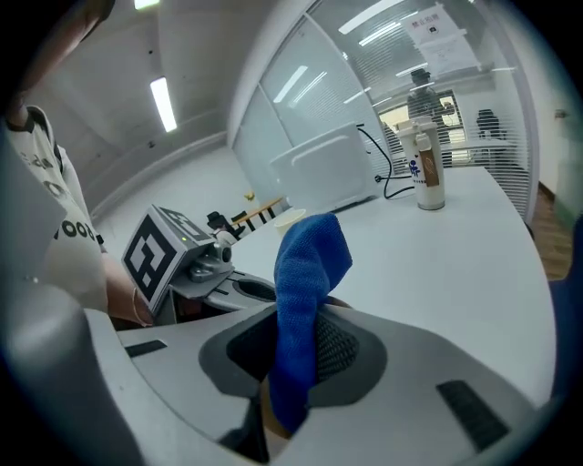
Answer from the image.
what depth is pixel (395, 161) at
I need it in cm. About 84.4 cm
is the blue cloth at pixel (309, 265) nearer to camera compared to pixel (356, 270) Yes
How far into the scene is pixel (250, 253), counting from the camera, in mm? About 500 mm
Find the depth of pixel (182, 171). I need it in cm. About 266.8 cm
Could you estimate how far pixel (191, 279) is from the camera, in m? About 0.103 m
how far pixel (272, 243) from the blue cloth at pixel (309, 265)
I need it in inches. About 15.9 in
